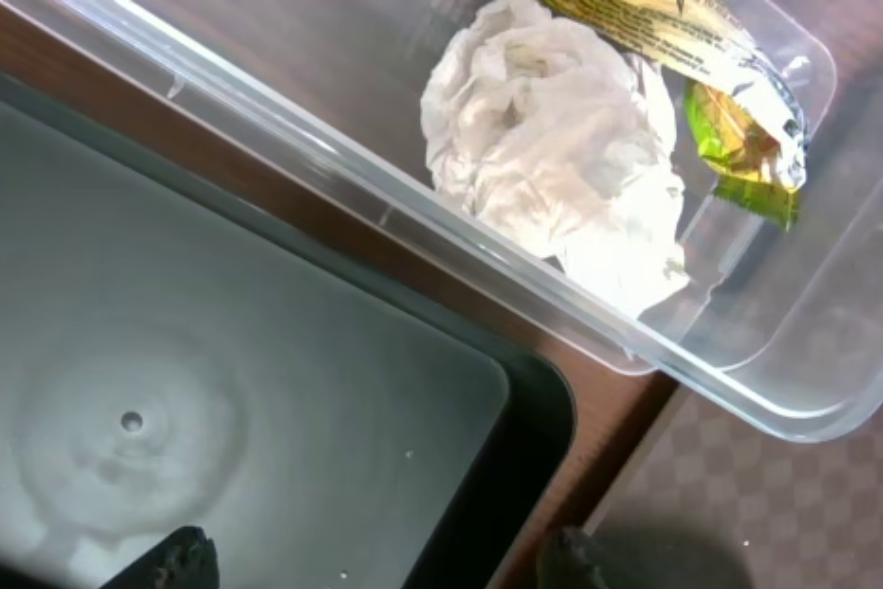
Operator: What's the offset between my fingertips and the white wrapper at x=559, y=141, per axis of my own frame in centimetres?
Robot: I'd say 5.2 centimeters right, 4.7 centimeters up and 10.6 centimeters forward.
Operator: Along the approach axis only, how far from the fingertips to the black tray at x=126, y=381 in centimetres?
Robot: Roughly 12.6 centimeters ahead of the tips.
Operator: From the wrist camera, does the black tray at x=126, y=381 show up left or right of the gripper?
Robot: I'd say left.
